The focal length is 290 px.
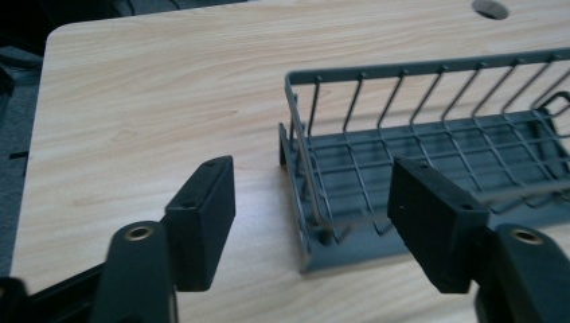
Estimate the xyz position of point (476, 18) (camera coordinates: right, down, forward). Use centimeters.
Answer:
(25.6, -19.2, 38.7)

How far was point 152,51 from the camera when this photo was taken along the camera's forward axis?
0.324 m

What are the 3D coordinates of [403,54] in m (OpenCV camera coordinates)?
(0.140, -0.126, 0.343)

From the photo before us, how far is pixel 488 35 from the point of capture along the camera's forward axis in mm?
369

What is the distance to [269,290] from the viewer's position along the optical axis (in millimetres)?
204

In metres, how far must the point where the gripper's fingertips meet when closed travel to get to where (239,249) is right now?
0.125

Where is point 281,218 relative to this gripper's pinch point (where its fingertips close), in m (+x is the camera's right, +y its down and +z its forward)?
(-0.012, 0.037, 0.115)

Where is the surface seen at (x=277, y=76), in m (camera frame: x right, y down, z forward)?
(-0.008, -0.092, 0.314)

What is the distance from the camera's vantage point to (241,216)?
0.228m

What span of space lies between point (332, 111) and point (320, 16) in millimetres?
157

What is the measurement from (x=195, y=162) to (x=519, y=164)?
0.272m

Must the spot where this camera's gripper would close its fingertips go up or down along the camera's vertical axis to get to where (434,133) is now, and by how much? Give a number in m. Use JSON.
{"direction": "up", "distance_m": 0.031}

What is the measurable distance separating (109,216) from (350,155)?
195mm

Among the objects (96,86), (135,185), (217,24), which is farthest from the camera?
(217,24)

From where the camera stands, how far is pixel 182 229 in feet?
0.240

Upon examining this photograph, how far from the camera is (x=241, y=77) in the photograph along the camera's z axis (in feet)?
1.019

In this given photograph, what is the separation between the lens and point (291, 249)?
0.715 feet

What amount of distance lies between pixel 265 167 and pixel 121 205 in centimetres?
11.8

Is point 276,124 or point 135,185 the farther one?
point 276,124

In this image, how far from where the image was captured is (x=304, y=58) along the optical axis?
0.331m

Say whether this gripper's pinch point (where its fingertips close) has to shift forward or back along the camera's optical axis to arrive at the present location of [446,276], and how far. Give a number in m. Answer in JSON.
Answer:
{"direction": "back", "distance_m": 0.040}

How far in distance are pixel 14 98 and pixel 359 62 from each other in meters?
1.371

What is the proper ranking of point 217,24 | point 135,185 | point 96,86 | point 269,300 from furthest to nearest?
point 217,24
point 96,86
point 135,185
point 269,300

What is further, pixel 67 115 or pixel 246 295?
pixel 67 115

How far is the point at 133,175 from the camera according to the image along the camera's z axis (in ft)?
0.801

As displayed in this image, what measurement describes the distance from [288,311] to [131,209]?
0.463 ft
